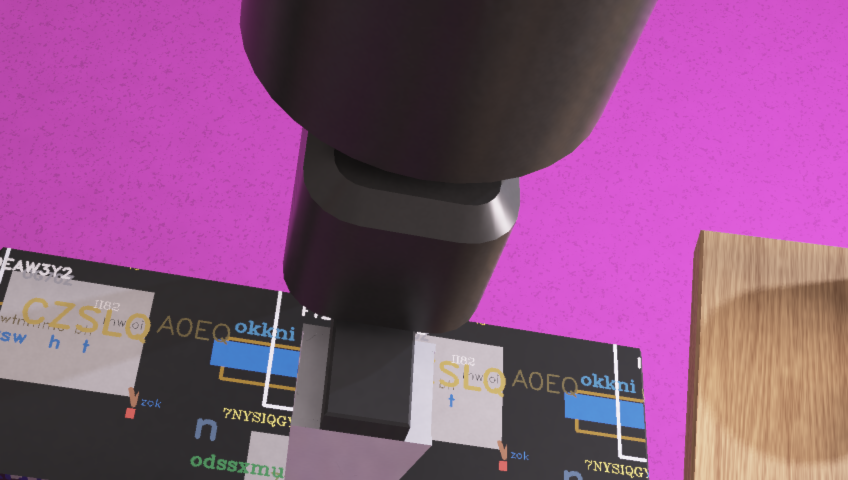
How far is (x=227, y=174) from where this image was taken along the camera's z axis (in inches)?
67.11

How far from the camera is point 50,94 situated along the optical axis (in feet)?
5.90

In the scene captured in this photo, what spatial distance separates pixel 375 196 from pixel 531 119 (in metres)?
0.03

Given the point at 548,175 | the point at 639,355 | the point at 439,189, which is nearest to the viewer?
the point at 439,189

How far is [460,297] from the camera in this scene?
199 millimetres

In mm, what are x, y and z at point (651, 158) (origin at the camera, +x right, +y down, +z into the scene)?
(332, -119, 1709)

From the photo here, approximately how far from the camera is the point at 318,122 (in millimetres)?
180

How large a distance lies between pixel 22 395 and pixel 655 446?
4.104 ft

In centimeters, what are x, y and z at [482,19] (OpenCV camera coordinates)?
(0.8, -2.9, 15.6)

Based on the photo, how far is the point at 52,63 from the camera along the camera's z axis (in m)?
1.84

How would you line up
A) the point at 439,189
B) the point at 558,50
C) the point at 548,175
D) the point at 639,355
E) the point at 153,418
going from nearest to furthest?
the point at 558,50
the point at 439,189
the point at 153,418
the point at 639,355
the point at 548,175

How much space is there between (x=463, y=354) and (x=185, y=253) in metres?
1.36

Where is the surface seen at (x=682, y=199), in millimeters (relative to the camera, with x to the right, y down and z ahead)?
(367, -58, 1665)

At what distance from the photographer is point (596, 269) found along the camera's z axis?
1600 mm

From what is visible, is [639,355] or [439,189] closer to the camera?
[439,189]

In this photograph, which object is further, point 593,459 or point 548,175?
point 548,175

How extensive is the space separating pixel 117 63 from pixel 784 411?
4.611 ft

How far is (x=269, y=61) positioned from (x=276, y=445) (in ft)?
0.42

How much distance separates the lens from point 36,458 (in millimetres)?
271

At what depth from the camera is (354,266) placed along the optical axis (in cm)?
19.2

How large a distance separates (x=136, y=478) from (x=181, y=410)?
20 millimetres

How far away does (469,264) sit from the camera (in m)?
0.19

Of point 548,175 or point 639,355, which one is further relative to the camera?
point 548,175
